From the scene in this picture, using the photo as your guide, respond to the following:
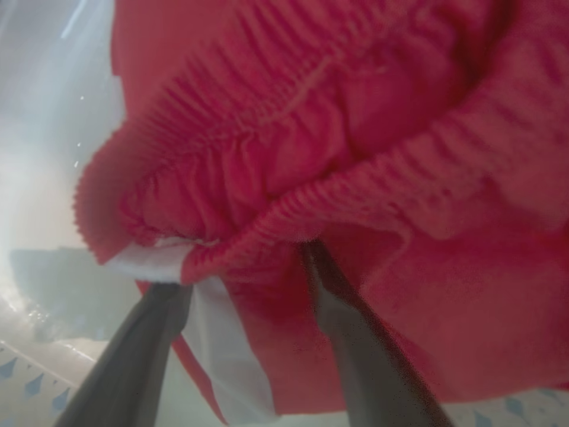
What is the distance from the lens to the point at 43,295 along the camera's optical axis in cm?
10.6

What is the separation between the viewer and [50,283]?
10.4 cm

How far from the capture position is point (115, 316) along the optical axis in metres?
0.12

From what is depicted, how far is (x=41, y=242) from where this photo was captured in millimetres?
94

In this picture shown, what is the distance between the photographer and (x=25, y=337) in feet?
0.36

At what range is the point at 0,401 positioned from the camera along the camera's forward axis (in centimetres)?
9.7

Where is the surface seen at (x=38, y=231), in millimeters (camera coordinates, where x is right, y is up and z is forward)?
(-86, -7, 92)

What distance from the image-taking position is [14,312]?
104 mm

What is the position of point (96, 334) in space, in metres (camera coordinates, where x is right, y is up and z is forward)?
(-0.084, -0.054, 0.121)

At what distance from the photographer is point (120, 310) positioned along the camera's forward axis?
0.387ft

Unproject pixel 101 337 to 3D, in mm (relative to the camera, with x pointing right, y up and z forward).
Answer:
(-82, -56, 122)

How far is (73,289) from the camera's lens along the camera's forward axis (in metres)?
0.11
